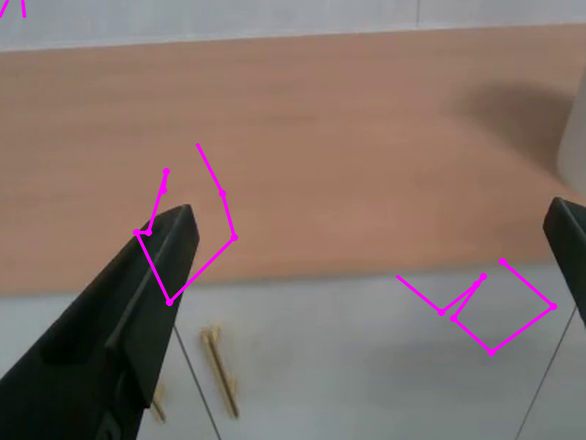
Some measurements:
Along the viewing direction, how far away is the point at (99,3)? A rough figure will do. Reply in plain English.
The point at (99,3) sits about 797 millimetres away.

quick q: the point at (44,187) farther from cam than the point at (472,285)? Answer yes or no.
yes

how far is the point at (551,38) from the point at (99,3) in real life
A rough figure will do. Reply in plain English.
They're about 758 millimetres apart.

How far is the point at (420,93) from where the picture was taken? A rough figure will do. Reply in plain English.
Somewhere near 619 millimetres.

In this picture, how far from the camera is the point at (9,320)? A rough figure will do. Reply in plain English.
407 millimetres, roughly.

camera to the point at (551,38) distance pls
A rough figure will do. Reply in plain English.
Looks like 763 millimetres.

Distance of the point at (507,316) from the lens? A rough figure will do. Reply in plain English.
The point at (507,316) sits about 435 millimetres away.

